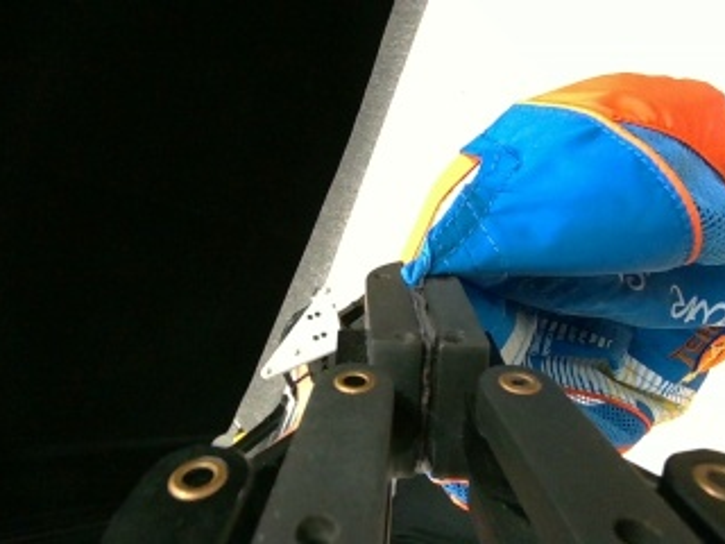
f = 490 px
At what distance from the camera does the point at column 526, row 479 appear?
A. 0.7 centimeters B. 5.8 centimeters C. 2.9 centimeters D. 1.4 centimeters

B

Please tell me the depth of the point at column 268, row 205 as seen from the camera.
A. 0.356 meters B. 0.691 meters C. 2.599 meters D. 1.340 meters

D

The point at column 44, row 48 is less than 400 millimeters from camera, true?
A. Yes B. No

B

